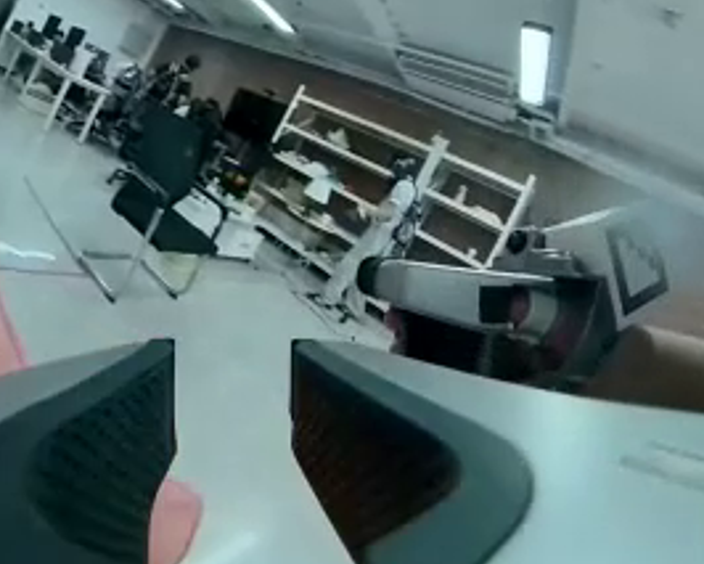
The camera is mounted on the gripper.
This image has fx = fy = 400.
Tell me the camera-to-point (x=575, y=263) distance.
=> 0.24 meters
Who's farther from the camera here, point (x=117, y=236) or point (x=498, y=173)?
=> point (x=498, y=173)
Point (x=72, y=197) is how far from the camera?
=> 2.42 meters
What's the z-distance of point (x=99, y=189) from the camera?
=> 2.88 meters
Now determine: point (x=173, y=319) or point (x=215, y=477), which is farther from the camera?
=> point (x=173, y=319)
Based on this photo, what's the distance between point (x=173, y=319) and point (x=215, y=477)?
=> 0.98 meters
